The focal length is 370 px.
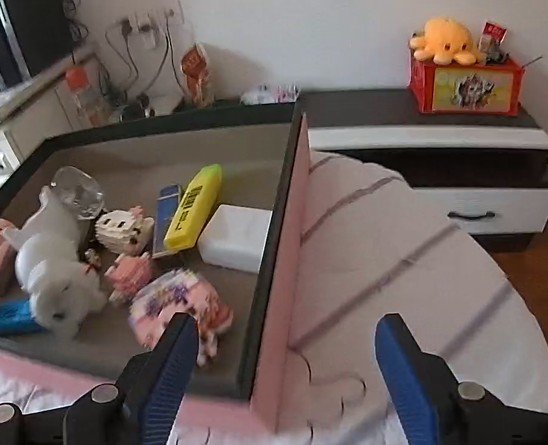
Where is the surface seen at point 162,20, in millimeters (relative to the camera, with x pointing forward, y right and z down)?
(1086, -382, -687)

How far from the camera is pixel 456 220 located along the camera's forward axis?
1.012 meters

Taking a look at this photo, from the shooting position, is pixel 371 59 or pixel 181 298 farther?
pixel 371 59

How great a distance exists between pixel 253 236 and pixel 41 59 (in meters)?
1.158

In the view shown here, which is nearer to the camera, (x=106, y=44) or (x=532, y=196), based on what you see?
(x=532, y=196)

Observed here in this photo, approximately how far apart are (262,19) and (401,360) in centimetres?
119.5

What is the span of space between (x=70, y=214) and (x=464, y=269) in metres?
0.288

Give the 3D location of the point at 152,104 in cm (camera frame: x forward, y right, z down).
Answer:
(122.6, -43.4, -41.9)

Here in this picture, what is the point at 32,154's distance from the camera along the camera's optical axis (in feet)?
1.076

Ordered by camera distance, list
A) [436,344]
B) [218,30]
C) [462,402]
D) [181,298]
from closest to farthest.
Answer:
[462,402] → [436,344] → [181,298] → [218,30]

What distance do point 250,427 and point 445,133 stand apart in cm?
94.3

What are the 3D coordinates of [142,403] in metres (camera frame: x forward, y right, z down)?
(0.071, -0.029, 0.040)

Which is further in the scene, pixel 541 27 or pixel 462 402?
pixel 541 27

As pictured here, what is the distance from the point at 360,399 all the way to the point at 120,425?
0.426 ft

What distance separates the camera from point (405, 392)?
0.271 feet

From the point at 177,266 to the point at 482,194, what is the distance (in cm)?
95.3

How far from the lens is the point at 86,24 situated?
1.102m

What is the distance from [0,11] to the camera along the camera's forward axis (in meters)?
0.744

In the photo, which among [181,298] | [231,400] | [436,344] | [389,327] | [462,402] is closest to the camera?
[462,402]

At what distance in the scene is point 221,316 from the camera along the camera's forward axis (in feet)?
0.639

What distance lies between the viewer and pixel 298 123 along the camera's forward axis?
0.268 meters

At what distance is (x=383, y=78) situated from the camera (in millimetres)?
1147

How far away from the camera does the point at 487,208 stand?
96.2 centimetres
